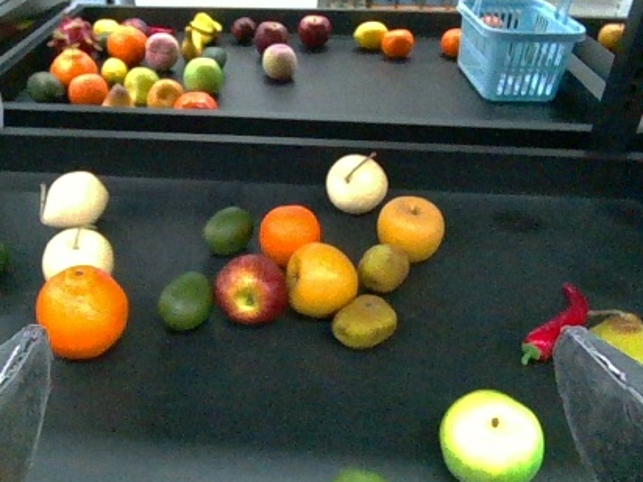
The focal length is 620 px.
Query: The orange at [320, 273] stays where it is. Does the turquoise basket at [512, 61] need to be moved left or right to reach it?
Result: Left.
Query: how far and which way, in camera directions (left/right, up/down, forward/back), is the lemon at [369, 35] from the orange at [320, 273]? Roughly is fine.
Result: Right by 245 mm, up by 544 mm, forward by 961 mm.
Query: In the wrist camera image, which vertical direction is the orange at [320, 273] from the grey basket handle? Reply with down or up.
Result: Down.
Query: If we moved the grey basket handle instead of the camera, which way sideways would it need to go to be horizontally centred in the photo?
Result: Left.
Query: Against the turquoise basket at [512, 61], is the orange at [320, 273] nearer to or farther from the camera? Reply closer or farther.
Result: Closer.
